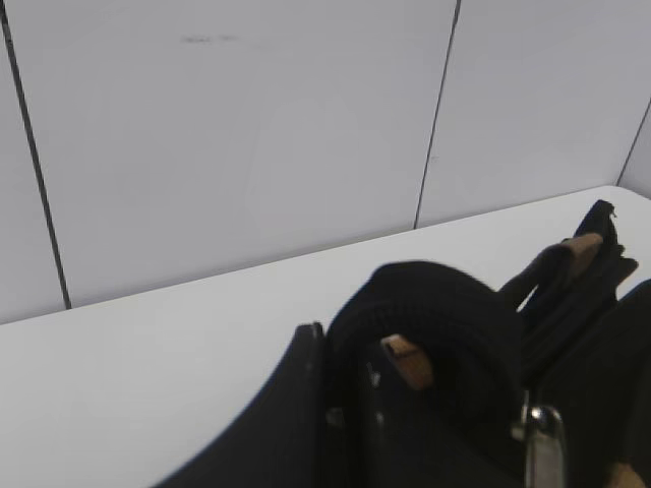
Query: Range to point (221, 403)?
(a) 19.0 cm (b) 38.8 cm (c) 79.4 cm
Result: (b)
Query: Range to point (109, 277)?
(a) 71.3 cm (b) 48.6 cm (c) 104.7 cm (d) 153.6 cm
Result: (b)
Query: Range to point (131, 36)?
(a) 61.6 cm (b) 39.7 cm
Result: (b)
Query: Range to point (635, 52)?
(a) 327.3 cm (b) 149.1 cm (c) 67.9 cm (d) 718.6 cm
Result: (c)
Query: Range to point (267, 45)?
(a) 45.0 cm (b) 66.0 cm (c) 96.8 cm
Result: (a)
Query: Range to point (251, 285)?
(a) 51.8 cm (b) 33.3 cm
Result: (a)
